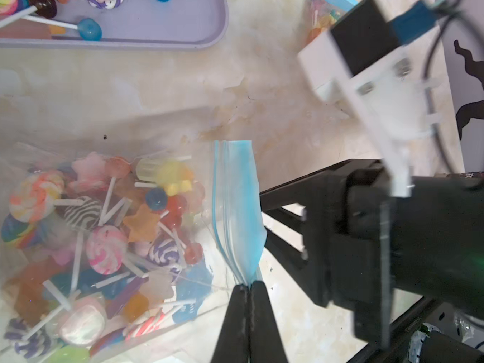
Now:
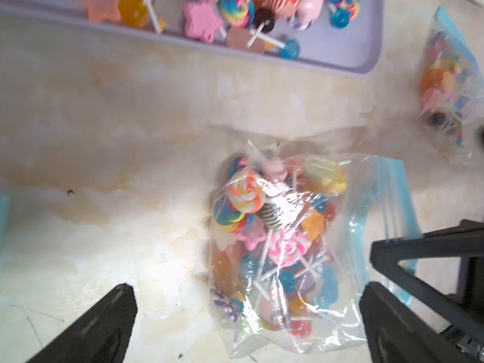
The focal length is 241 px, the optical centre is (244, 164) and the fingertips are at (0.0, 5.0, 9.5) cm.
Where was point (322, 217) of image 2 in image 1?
[156, 214]
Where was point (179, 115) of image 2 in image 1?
out of view
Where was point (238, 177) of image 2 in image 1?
[24, 183]
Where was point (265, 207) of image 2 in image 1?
[65, 211]
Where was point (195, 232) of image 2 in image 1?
out of view
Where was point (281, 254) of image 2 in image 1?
[101, 262]
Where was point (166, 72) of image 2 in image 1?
out of view
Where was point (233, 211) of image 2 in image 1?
[17, 223]
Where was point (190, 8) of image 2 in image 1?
out of view
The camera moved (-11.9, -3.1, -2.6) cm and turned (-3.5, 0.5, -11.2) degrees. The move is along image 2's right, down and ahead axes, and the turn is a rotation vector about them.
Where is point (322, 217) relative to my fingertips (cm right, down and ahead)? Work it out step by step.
Match in image 1: (156, 214)
Lens distortion: small
Corrected for the turn = (156, 214) rotated by (3.5, -0.5, 11.2) degrees = (148, 181)
Parallax in x = 148 - 322 = -174 px
Pixels from centre = 148 - 244 = -96 px
Depth = (focal length * move right - pixels from centre * move ahead) / parallax = (241 * (-11.9) - (-96) * (-2.6)) / (-174) = (-2867.9 - 249.6) / (-174) = -3117.5 / (-174) = 17.9 cm
Right of the camera ~ 5.8 cm
Down from the camera ~ 3.7 cm
From the fingertips = (right, down, depth) - fingertips = (5.8, 3.7, 17.9) - (0.0, 5.0, 9.5) = (5.8, -1.3, 8.4) cm
Would the fingertips close on that exact spot? no
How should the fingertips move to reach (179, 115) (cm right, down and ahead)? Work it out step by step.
Match in image 1: out of view, so can't triangulate
Depth ~ 15.3 cm
Right of the camera ~ -4.1 cm
Down from the camera ~ -2.9 cm
From the fingertips = (right, down, depth) - fingertips = (-4.1, -2.9, 15.3) - (0.0, 5.0, 9.5) = (-4.1, -7.9, 5.8) cm
Would the fingertips close on that exact spot? no
